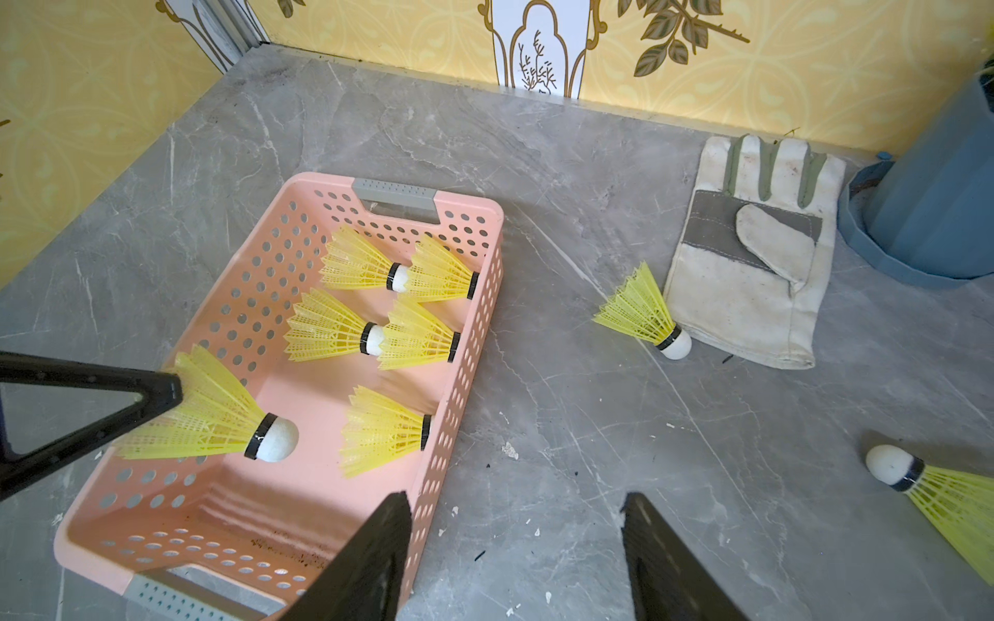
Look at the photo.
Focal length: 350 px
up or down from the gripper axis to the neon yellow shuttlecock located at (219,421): down
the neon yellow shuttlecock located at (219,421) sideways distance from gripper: 18 centimetres left
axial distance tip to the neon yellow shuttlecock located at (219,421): 10 centimetres
